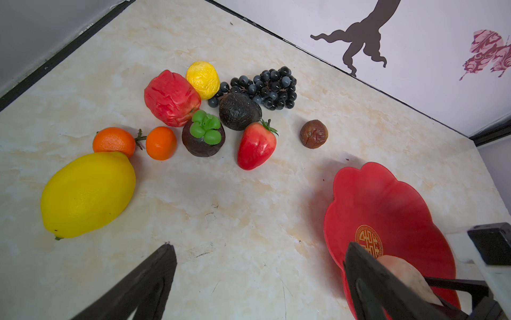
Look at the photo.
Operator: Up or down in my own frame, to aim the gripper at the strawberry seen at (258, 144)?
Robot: down
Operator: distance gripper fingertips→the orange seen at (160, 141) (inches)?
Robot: 7.9 inches
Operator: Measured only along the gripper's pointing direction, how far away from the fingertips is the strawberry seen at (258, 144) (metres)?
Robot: 0.191 metres
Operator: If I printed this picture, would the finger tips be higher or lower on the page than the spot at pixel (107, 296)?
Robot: higher
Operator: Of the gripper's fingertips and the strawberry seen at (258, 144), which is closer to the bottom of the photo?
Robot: the gripper's fingertips
